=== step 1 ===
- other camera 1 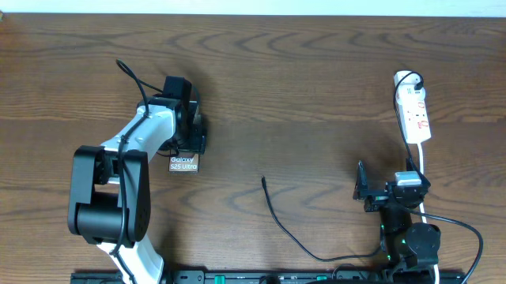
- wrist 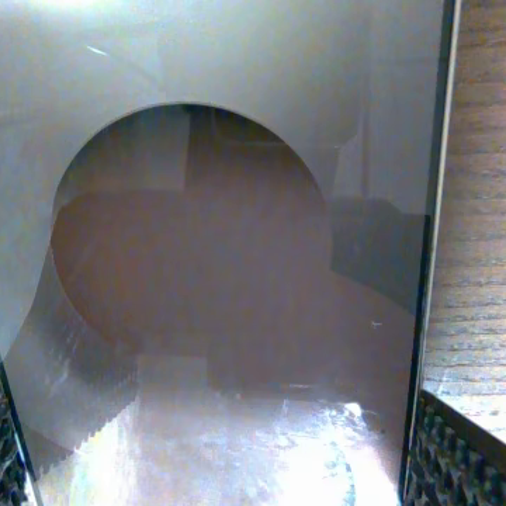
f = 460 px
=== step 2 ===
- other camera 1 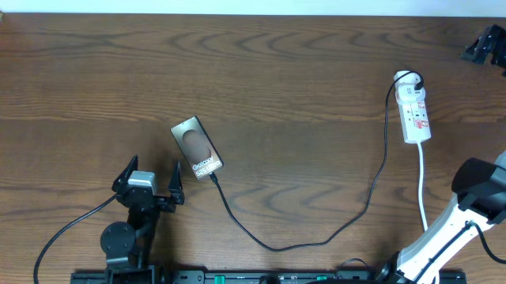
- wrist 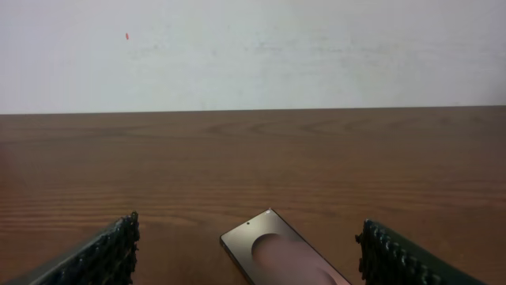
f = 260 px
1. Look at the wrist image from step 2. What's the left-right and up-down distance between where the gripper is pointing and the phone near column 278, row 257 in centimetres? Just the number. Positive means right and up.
2.5, -15.5
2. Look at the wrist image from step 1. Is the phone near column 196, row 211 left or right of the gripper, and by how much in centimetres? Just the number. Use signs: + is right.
-0.4
